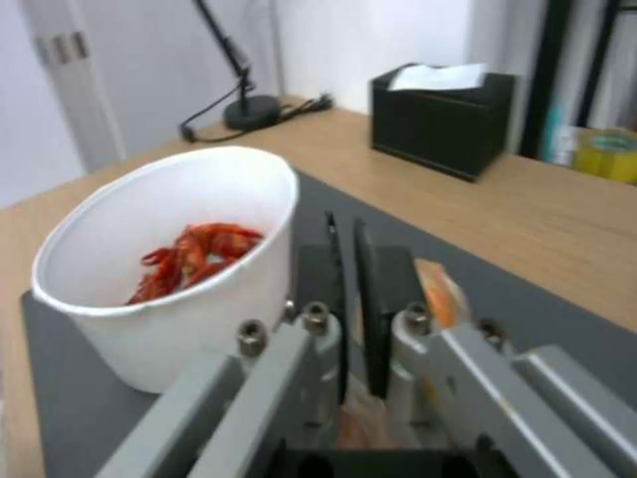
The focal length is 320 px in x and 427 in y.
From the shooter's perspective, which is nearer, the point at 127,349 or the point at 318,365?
the point at 318,365

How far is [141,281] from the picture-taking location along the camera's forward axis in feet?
1.208

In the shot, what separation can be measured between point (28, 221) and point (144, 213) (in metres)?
0.268

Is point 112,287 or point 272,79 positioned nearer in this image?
point 112,287

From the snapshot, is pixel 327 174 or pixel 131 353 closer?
pixel 131 353

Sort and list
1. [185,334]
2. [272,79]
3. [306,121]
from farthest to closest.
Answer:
[272,79], [306,121], [185,334]

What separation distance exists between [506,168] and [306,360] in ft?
1.706

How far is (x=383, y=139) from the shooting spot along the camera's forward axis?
58.7cm

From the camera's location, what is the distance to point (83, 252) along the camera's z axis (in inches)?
12.27

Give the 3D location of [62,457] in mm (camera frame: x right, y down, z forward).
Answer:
(-204, 131, 254)

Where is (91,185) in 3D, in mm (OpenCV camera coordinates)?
(-390, -66, 549)

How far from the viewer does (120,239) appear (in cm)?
35.3

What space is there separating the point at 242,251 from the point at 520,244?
31.4cm

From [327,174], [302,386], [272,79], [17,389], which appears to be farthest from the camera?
[272,79]

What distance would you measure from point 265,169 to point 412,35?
0.410 metres

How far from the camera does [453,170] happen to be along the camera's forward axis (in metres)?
0.502

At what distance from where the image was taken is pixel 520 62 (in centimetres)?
68.8

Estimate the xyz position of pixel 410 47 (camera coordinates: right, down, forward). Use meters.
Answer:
(0.175, -0.274, 0.623)

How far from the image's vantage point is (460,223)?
41.4cm

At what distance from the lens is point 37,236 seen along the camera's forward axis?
0.465 meters

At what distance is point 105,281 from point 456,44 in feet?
1.921

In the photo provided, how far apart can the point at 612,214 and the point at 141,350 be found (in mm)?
509

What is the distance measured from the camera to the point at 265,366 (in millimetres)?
72
